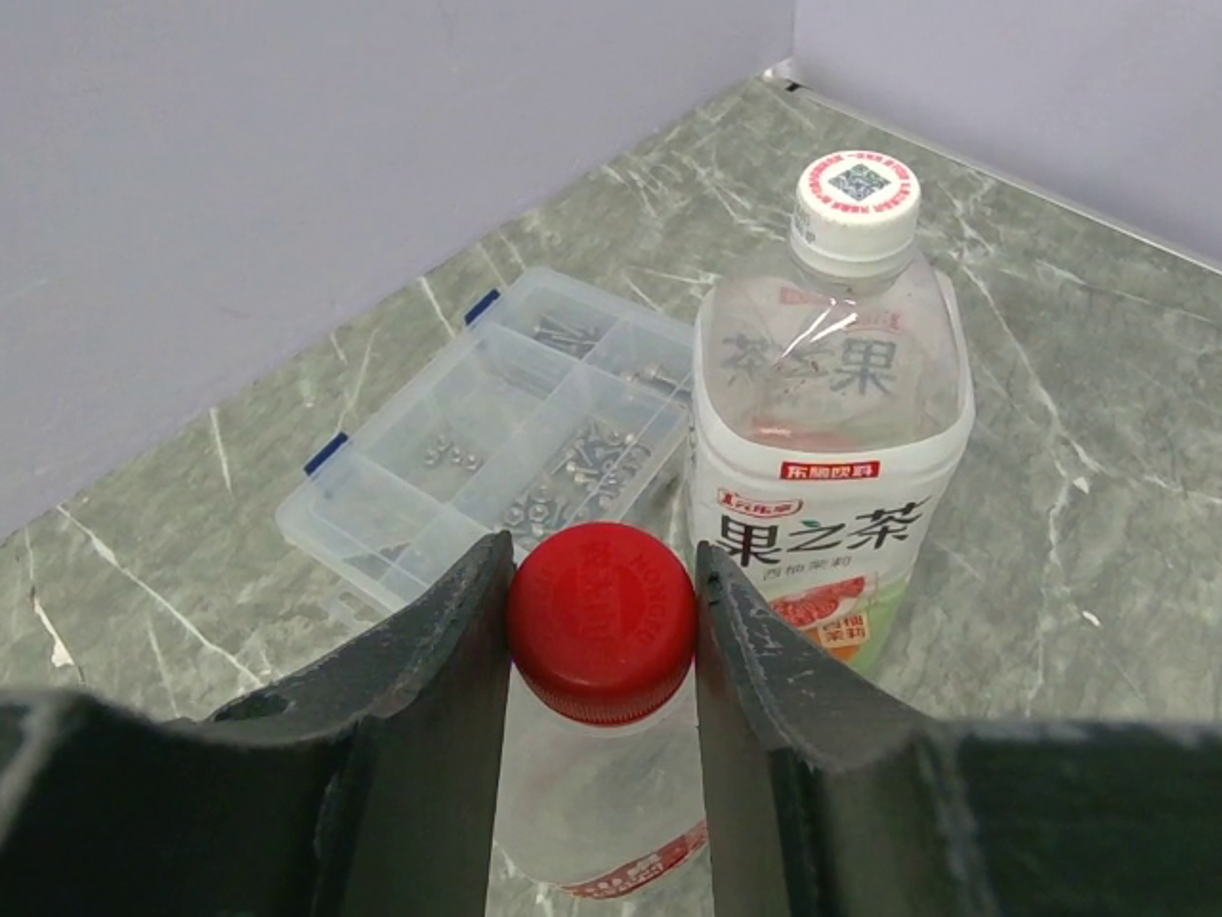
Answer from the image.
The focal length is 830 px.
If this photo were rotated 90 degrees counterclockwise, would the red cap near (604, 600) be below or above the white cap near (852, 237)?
below
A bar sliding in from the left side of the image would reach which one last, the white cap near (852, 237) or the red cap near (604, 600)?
the white cap
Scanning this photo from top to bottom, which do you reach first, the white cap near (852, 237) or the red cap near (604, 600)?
the white cap
